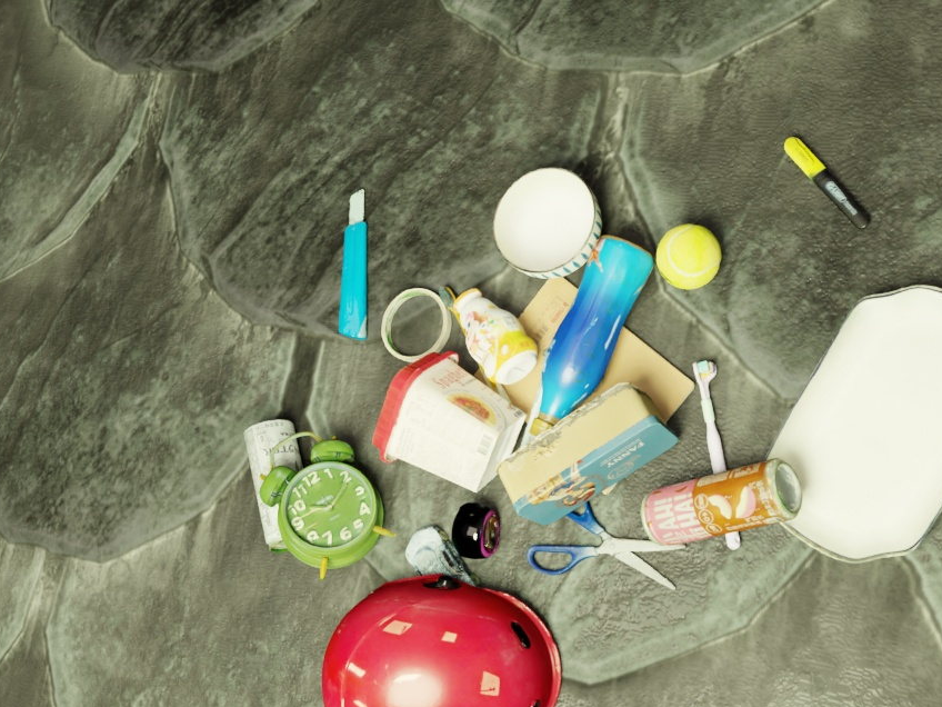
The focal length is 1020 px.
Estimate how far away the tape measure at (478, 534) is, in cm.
107.4
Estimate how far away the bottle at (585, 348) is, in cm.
104.8
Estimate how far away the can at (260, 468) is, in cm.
117.8
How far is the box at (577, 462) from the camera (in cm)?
101.4
